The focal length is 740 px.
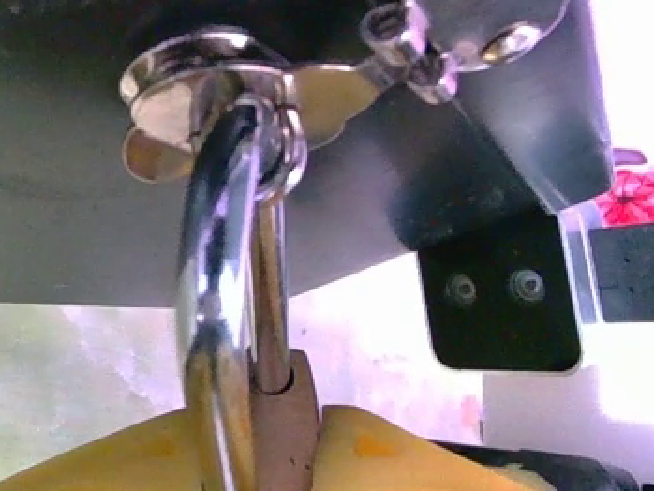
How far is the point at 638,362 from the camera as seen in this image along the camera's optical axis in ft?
0.597

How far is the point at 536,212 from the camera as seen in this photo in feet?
0.563

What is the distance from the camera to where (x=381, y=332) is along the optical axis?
40.4 cm

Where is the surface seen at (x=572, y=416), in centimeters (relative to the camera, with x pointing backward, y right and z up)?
(-19.0, 5.9, -4.1)

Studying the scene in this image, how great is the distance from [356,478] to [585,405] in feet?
0.421

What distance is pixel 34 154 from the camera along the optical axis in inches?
2.89

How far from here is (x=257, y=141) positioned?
60 mm

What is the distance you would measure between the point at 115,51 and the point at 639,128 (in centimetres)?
69.7

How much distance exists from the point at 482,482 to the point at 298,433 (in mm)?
20

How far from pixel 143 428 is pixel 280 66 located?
45 millimetres

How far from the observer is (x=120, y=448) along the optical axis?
0.079m

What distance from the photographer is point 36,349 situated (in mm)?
163

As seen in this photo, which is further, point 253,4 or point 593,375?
point 593,375

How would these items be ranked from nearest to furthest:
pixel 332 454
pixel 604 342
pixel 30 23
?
pixel 30 23, pixel 332 454, pixel 604 342

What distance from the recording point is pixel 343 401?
337mm

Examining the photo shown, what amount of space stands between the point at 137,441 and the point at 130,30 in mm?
46

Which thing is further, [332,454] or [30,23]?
[332,454]

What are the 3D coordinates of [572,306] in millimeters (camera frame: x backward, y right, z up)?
(-177, 56, -14)

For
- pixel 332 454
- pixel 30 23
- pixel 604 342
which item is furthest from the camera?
pixel 604 342

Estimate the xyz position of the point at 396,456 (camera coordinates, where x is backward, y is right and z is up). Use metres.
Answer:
(-0.080, 0.007, -0.022)

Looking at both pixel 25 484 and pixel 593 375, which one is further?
pixel 593 375

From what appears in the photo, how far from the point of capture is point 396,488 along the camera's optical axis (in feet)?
0.241
